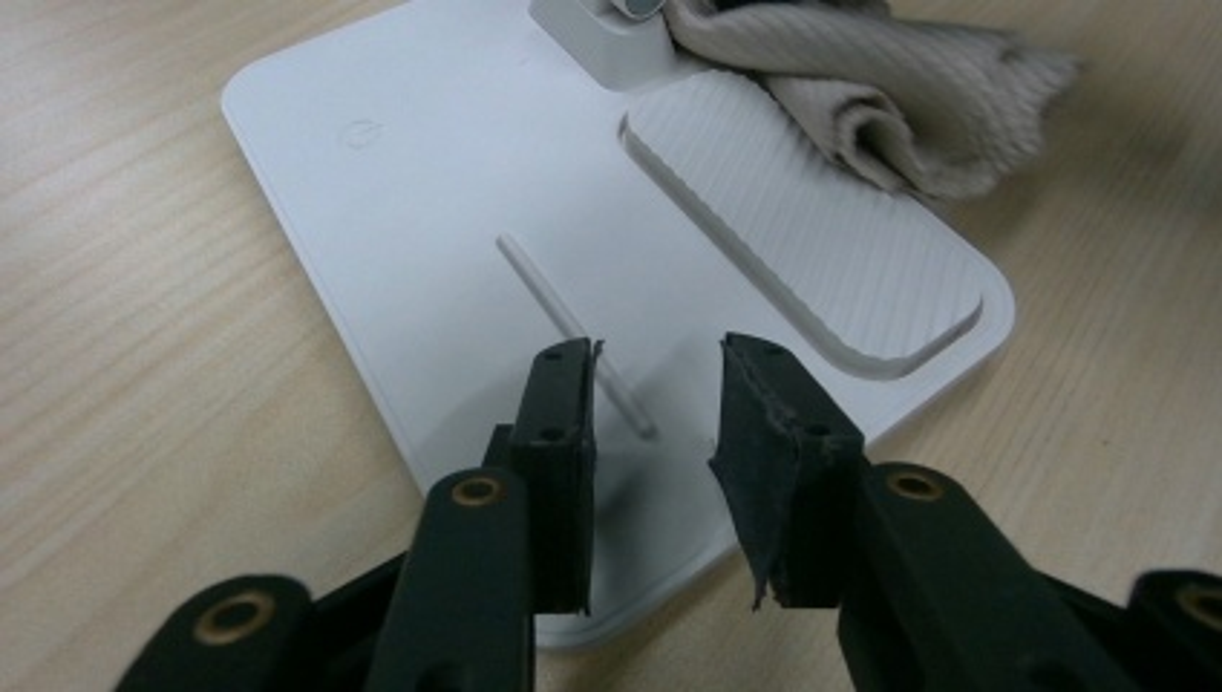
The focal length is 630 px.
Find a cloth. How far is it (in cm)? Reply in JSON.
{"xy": [866, 87], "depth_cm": 13.7}
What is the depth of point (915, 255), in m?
0.127
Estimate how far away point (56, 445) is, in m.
0.126
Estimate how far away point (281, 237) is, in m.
0.155
